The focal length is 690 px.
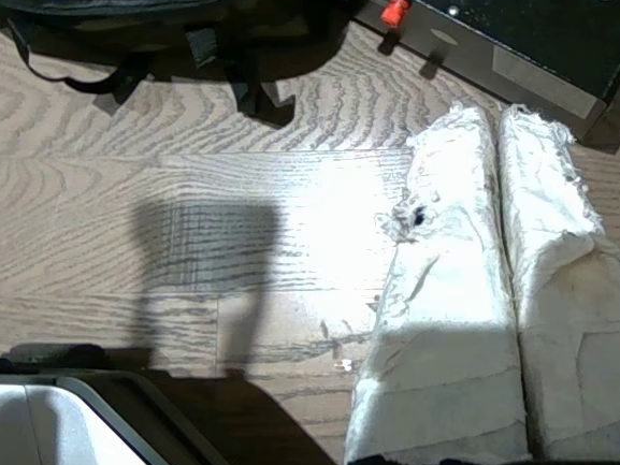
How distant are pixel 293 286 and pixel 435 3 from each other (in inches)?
11.41

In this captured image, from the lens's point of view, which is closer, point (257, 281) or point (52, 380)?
point (52, 380)

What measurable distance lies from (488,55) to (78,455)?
392 millimetres

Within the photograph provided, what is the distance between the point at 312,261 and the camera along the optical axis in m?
0.66

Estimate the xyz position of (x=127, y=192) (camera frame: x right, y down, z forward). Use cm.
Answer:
(-17.2, -3.9, 70.6)

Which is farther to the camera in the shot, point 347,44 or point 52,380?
point 347,44

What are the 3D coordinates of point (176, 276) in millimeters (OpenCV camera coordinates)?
(-121, 40, 685)

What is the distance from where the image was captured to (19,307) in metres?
0.71

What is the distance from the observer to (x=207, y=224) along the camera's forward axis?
26.98 inches

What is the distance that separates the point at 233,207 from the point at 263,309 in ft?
0.33

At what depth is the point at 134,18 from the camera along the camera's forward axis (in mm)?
557

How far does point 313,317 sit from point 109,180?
0.24 m

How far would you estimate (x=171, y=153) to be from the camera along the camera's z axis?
701 millimetres

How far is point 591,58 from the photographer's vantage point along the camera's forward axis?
0.48 m

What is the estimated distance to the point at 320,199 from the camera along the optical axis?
66.5 centimetres

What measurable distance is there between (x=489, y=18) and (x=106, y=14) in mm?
293

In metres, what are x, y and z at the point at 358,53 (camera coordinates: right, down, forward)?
(0.047, -0.176, 0.673)

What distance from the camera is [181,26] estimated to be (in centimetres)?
58.3

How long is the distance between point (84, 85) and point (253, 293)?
26.6 centimetres

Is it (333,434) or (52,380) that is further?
(333,434)

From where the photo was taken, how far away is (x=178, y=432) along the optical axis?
48.3 cm
